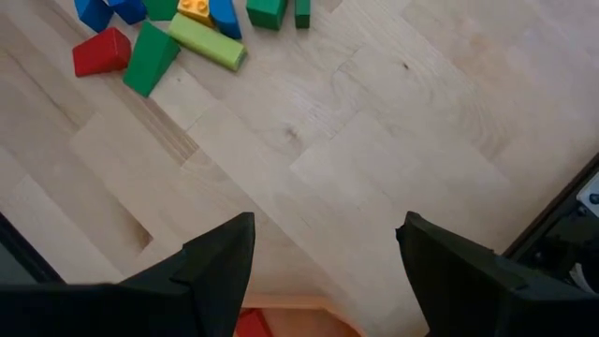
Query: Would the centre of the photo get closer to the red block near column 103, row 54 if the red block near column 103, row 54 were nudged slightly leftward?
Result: no
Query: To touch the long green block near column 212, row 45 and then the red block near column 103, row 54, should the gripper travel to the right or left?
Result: left
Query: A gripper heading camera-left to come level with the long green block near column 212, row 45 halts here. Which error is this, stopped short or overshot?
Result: stopped short
